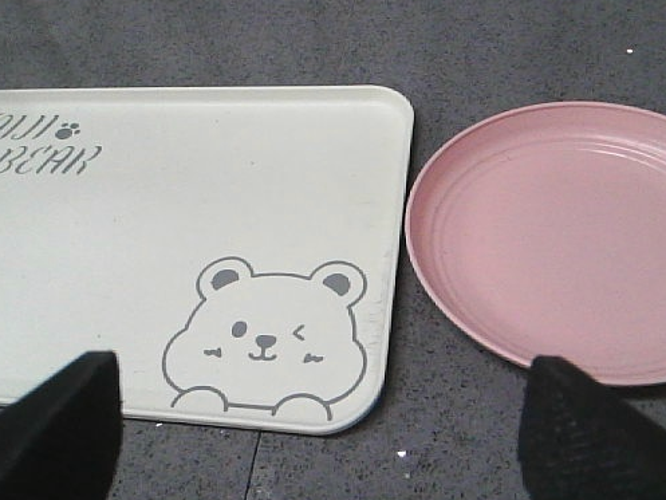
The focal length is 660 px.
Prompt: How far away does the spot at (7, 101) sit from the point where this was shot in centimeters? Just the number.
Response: 54.8

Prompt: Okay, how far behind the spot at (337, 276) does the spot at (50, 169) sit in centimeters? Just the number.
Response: 9.6

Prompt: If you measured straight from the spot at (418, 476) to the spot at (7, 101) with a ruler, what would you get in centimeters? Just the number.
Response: 44.9

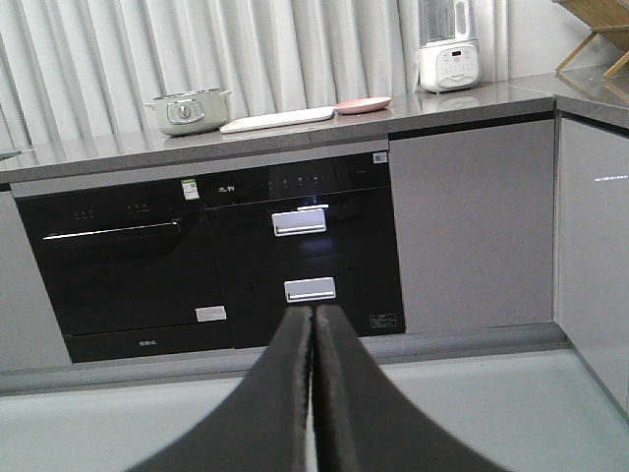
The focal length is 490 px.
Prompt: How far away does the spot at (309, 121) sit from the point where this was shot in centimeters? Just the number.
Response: 156.6

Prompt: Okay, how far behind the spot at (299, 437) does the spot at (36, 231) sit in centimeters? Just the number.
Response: 151.4

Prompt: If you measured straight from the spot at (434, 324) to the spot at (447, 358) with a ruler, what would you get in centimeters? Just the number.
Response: 13.5

